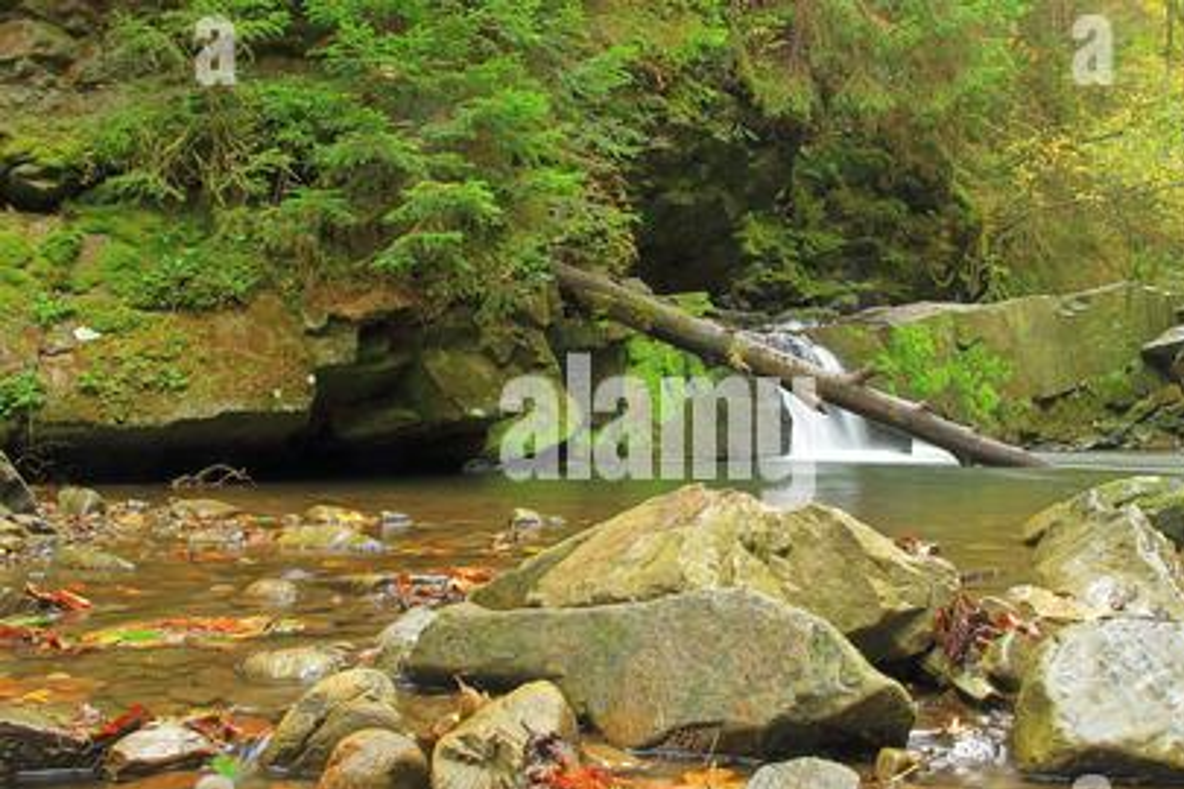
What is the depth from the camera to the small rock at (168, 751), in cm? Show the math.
Edges: (103, 765), (216, 744)
Physical span parallel to the image plane ≈ 29.6 cm
Span in pixels = sqrt((216 - 103)^2 + (765 - 744)^2) = 115 px
Focal length ≈ 1200 px
Distance = focal length * physical span / span in pixels = 1200 * 29.6 / 115 = 308.9 cm
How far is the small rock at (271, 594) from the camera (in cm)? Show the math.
Edges: (246, 587), (298, 595)
Physical span parallel to the image plane ≈ 23.5 cm
Span in pixels = sqrt((298 - 246)^2 + (595 - 587)^2) = 53 px
Distance = focal length * physical span / span in pixels = 1200 * 23.5 / 53 = 532.1 cm
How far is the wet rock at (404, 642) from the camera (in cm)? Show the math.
Edges: (424, 606), (382, 669)
Physical span parallel to the image plane ≈ 26.2 cm
Span in pixels = sqrt((424 - 382)^2 + (669 - 606)^2) = 76 px
Distance = focal length * physical span / span in pixels = 1200 * 26.2 / 76 = 413.7 cm
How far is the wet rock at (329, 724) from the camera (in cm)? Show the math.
Edges: (258, 759), (397, 688)
Physical span parallel to the image plane ≈ 41.6 cm
Span in pixels = sqrt((397 - 258)^2 + (759 - 688)^2) = 156 px
Distance = focal length * physical span / span in pixels = 1200 * 41.6 / 156 = 320.0 cm
